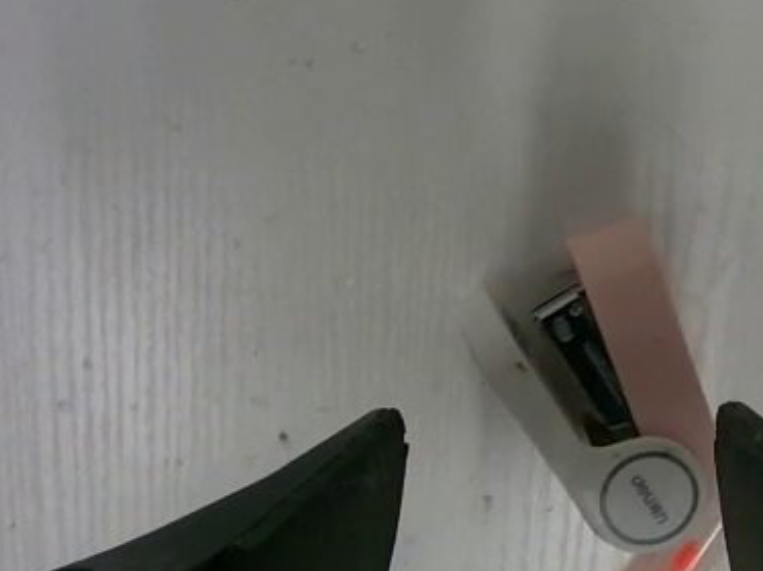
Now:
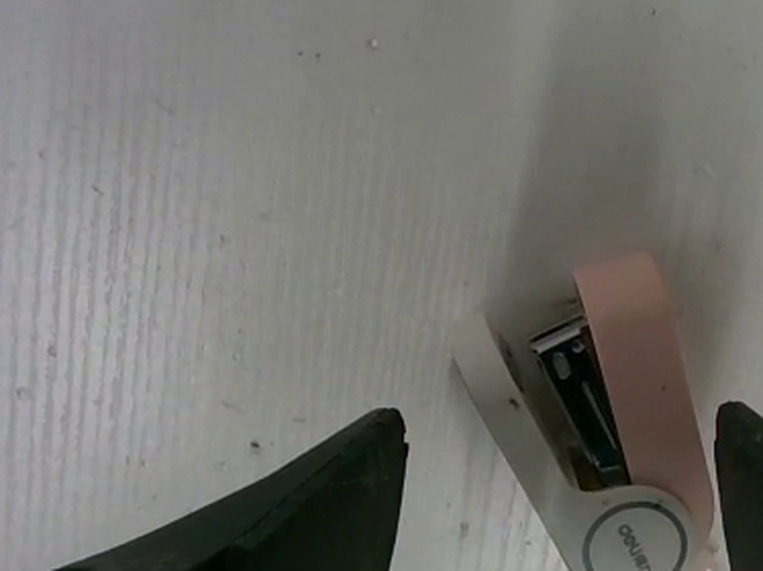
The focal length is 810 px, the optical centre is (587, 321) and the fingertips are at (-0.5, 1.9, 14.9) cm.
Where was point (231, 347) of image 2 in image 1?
[253, 345]
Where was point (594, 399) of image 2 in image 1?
[597, 359]
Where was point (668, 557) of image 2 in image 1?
[681, 503]
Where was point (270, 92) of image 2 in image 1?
[268, 102]
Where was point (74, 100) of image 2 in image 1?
[88, 126]
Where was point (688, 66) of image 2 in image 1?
[656, 40]
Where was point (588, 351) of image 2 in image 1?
[586, 314]
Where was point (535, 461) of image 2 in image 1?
[546, 421]
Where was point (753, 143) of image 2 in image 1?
[725, 107]
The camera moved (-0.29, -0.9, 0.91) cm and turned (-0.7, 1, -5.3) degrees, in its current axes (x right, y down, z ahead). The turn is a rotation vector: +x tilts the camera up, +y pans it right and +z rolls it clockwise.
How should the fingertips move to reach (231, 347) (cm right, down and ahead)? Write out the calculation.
In image 1: (253, 345)
Lens distortion: small
Corrected for the turn = (253, 345) rotated by (0.7, -1, 5.3) degrees = (236, 303)
Disparity in y = 303 − 347 = -44 px
Pixels from centre = 303 − 321 = -18 px
Depth = (focal length × move down − pixels from centre × move ahead) ÷ disparity = (810 × (-0.9) − (-18) × 0.91) ÷ (-44) = (-729 − (-16.38)) ÷ (-44) = -712.62 ÷ (-44) = 16.2 cm
Right of the camera = (x − centre x) × depth ÷ focal length = (231 − 587) × 16.2 ÷ 810 = -7.1 cm
Down from the camera = (y − centre y) × depth ÷ focal length = (347 − 321) × 16.2 ÷ 810 = 0.5 cm
From the fingertips = (right, down, depth) − fingertips = (-7.1, 0.5, 16.2) − (-0.5, 1.9, 14.9) = (-6.6, -1.4, 1.3) cm
Is that point where the fingertips would close? no
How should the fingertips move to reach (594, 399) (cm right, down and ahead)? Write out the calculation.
In image 1: (597, 359)
Lens distortion: small
Corrected for the turn = (597, 359) rotated by (0.7, -1, 5.3) degrees = (580, 349)
Disparity in y = 349 − 399 = -50 px
Pixels from centre = 349 − 321 = 28 px
Depth = (focal length × move down − pixels from centre × move ahead) ÷ disparity = (810 × (-0.9) − 28 × 0.91) ÷ (-50) = (-729 − 25.48) ÷ (-50) = -754.48 ÷ (-50) = 15.1 cm
Right of the camera = (x − centre x) × depth ÷ focal length = (594 − 587) × 15.1 ÷ 810 = 0.1 cm
Down from the camera = (y − centre y) × depth ÷ focal length = (399 − 321) × 15.1 ÷ 810 = 1.5 cm
From the fingertips = (right, down, depth) − fingertips = (0.1, 1.5, 15.1) − (-0.5, 1.9, 14.9) = (0.6, -0.4, 0.2) cm
Is that point where the fingertips would close? yes
